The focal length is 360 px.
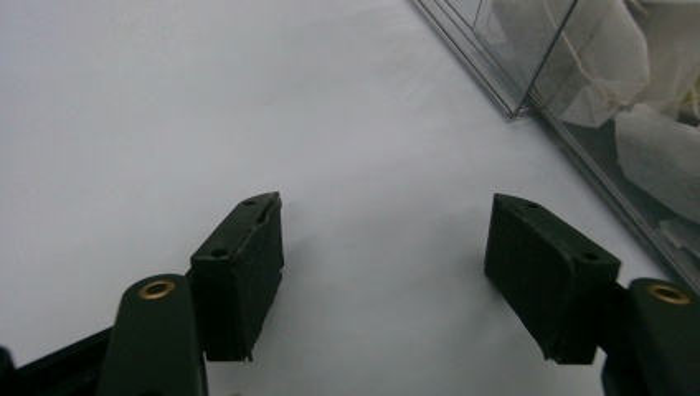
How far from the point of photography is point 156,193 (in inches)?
4.83

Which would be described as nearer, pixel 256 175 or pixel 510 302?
pixel 510 302

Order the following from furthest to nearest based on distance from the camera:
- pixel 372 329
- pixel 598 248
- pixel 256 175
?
pixel 256 175 → pixel 372 329 → pixel 598 248

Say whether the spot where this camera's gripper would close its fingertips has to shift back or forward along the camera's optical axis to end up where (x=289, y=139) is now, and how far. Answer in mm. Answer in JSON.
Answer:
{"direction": "forward", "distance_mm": 20}

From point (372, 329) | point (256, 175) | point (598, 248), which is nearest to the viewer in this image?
point (598, 248)

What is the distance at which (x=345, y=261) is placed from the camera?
0.359 feet

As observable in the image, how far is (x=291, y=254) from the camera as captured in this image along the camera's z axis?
0.11 meters

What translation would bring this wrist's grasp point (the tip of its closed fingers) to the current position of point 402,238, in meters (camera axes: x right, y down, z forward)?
(0.007, 0.005, -0.001)

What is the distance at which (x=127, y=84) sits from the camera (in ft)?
0.49

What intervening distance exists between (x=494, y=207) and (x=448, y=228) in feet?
0.08

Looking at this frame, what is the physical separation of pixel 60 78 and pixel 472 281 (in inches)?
7.26

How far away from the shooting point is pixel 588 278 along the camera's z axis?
63mm

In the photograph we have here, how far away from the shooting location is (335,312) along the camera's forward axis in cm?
10.2

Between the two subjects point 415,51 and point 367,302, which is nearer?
point 367,302

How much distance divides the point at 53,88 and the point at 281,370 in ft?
0.50

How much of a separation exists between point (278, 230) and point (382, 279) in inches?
1.41

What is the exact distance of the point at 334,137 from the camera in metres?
0.13

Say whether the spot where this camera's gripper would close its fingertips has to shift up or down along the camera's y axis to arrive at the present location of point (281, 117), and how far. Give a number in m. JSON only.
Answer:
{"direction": "up", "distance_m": 0.039}

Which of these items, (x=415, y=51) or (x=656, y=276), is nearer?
(x=656, y=276)

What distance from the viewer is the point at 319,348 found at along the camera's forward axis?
0.10 meters

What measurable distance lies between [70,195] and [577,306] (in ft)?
0.50

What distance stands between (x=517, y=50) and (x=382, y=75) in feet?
0.17

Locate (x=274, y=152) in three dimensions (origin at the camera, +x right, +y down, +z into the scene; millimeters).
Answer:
(-27, -17, 131)

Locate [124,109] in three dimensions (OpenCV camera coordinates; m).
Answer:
(-0.091, -0.036, 0.143)

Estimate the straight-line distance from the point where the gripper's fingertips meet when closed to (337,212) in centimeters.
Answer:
1.5

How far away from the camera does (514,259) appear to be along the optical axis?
8.2cm

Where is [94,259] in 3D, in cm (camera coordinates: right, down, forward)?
(-8.0, 1.9, 11.1)
